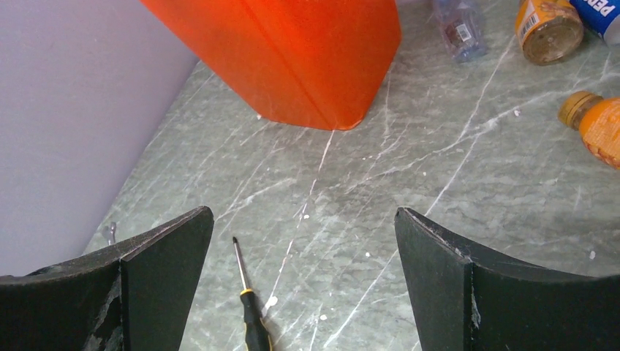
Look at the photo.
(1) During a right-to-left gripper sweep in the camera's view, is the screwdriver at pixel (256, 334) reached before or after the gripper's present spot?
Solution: after
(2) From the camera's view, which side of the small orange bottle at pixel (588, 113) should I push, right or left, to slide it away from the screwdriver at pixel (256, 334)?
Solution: left
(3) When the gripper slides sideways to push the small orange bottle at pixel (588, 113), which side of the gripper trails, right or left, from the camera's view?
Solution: left
